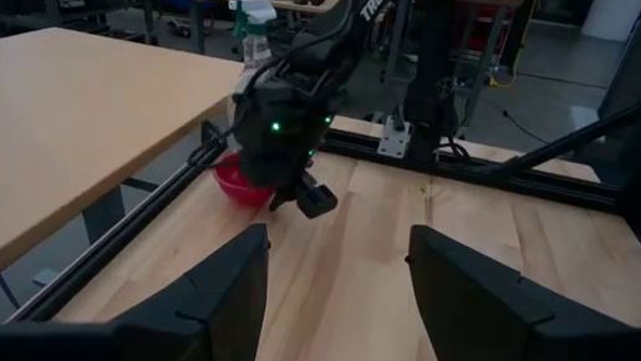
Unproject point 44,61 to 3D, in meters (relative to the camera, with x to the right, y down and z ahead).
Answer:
(-0.700, -0.301, 0.991)

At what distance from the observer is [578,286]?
0.563 meters

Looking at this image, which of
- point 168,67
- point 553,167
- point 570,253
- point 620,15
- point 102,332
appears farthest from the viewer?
point 620,15

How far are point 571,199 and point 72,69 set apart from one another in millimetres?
1128

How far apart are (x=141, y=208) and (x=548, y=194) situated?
2.299ft

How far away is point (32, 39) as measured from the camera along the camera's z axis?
44.47 inches

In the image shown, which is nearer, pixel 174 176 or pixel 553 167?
pixel 174 176

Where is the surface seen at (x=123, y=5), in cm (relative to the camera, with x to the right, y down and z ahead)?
(-176.0, -156.5, 352.0)

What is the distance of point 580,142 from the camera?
681 mm

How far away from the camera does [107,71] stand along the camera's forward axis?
3.174ft

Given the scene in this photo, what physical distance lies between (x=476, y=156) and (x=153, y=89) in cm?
72.3

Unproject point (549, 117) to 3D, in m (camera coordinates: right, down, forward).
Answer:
(1.922, -0.529, 3.400)

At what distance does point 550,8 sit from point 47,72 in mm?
5994

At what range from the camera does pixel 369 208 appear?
2.204 feet

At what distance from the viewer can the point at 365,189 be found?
71.9 cm

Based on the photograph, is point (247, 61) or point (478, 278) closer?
point (478, 278)

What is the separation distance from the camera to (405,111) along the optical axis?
732 millimetres

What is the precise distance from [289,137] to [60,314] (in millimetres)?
327

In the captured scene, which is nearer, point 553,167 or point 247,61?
point 247,61

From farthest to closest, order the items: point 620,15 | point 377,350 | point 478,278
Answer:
point 620,15 > point 377,350 > point 478,278

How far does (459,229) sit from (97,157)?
1.951 ft

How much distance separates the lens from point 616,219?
0.716 m

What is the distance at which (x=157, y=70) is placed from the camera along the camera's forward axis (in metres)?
1.011
